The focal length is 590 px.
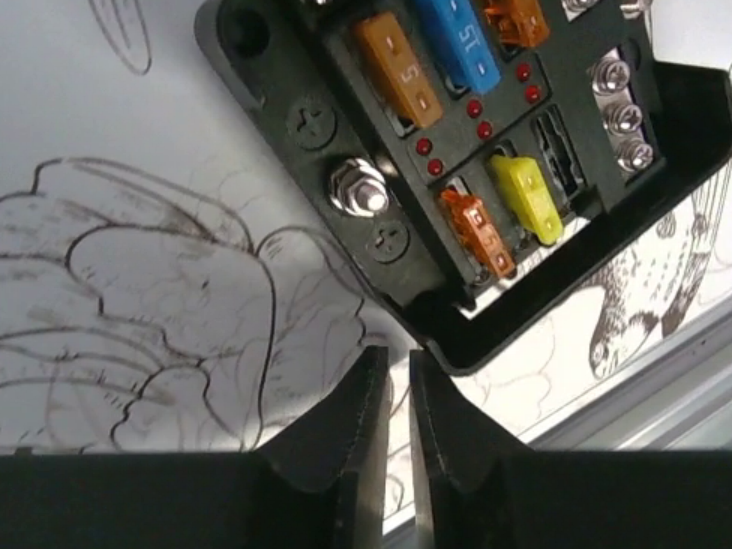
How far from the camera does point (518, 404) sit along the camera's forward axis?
0.592ft

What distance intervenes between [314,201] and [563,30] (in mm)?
58

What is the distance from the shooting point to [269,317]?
0.457 feet

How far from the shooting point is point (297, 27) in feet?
0.33

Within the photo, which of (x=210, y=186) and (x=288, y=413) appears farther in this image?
(x=288, y=413)

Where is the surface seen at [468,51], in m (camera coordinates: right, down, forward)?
(0.017, -0.037, 0.099)

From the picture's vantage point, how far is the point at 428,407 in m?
0.10

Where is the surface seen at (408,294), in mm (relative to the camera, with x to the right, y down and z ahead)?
(10, 4, 129)

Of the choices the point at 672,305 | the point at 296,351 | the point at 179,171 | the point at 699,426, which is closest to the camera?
the point at 179,171

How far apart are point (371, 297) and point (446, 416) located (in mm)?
56

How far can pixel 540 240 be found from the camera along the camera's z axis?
124 millimetres

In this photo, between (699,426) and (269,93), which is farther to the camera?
(699,426)

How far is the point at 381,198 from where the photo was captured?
4.40 inches

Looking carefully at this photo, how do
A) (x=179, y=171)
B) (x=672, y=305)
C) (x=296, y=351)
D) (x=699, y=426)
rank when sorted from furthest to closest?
(x=699, y=426) > (x=672, y=305) > (x=296, y=351) > (x=179, y=171)

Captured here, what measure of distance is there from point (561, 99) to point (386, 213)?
42mm

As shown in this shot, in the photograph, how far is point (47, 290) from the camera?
120mm

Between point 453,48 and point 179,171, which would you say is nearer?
point 453,48

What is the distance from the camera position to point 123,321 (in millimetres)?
127

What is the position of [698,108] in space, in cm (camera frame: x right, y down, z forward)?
(7.5, -3.7, 12.8)

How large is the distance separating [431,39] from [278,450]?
71 millimetres

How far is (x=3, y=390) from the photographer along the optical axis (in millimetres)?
123

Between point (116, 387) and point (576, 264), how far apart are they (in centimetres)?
10.5
